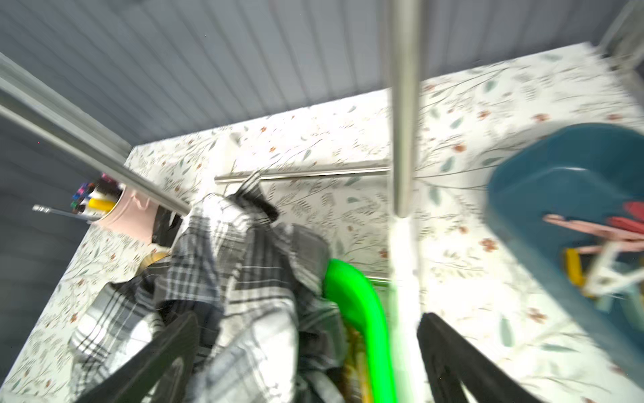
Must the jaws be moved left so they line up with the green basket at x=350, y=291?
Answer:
nope
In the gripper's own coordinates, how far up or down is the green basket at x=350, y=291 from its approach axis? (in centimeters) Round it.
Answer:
down 10 centimeters
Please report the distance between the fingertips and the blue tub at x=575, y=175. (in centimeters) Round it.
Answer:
~39 centimeters
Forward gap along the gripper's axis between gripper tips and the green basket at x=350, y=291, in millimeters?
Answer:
~109 millimeters
